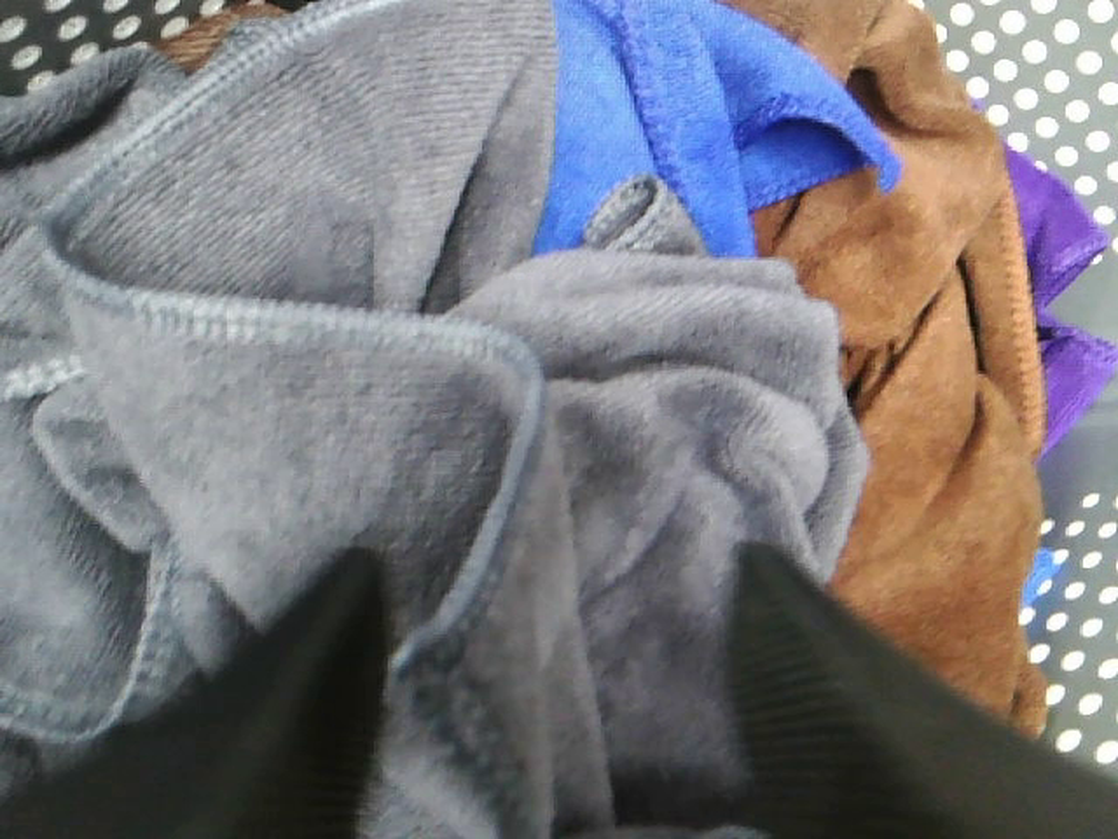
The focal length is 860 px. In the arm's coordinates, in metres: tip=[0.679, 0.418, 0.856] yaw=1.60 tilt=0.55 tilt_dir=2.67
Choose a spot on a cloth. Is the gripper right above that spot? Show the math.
Cloth: at (689, 91)
Spot straight below the gripper: (555, 608)
Gap right in the image ~ 0.049 m
Gap up in the image ~ 0.108 m
Image right, in the arm's axes = (cos(yaw), sin(yaw)) = (cos(1.60), sin(1.60)) = (-0.029, 1.000)
Image up, in the arm's axes = (-sin(yaw), cos(yaw)) = (-1.000, -0.029)
Move = gap right * image right + gap up * image up = 0.049 * (-0.029, 1.000) + 0.108 * (-1.000, -0.029) = (-0.109, 0.046) m
New position = tip + move = (0.679, 0.418) + (-0.109, 0.046) = (0.570, 0.464) m
Distance to move = sqrt((-0.109)**2 + 0.046**2) = 0.118 m
Lined up (within 0.02 m)? 0.118 >= 0.02, so no
